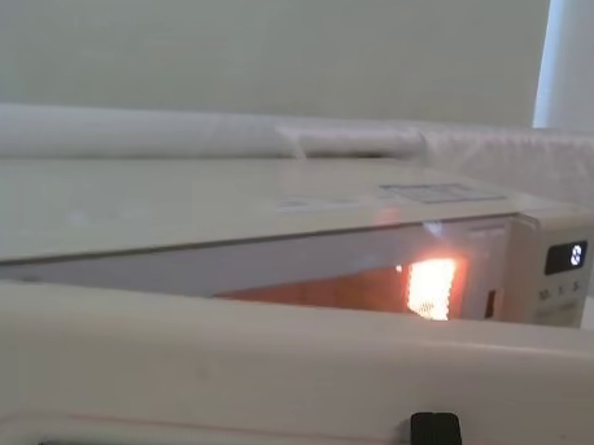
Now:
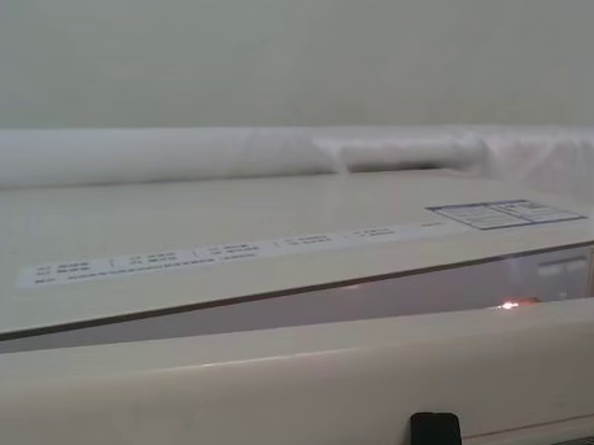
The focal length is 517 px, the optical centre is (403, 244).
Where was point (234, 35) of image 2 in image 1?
[200, 28]
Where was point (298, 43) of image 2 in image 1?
[259, 39]
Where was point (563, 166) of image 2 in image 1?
[491, 161]
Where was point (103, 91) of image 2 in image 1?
[77, 73]
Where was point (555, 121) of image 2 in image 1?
[485, 121]
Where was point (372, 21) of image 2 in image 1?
[326, 23]
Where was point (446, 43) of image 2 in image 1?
[391, 46]
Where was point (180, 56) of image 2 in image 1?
[151, 44]
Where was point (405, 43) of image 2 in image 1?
[354, 44]
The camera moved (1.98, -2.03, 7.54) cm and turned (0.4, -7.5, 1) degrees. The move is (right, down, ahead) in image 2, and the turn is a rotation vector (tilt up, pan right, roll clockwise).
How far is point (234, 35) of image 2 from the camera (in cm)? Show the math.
Match in image 1: (200, 28)
Lens distortion: small
Without the rotation = (200, 28) rotated by (-0.4, 7.5, -1) degrees = (272, 44)
Shift in x = 272 − 234 = 38 px
Pixels from centre = 272 − 403 = -131 px
Depth = (focal length × move right − pixels from centre × move ahead) ÷ shift = (517 × 1.98 − (-131) × 7.54) ÷ 38 = (1023.66 − (-987.74)) ÷ 38 = 2011.4 ÷ 38 = 52.9 cm
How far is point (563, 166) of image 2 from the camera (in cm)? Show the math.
Match in image 1: (491, 161)
Lens distortion: small
Without the rotation = (491, 161) rotated by (-0.4, 7.5, -1) degrees = (561, 160)
Shift in y = 160 − 166 = -6 px, too small to triangulate
Depth ≈ 65.6 cm
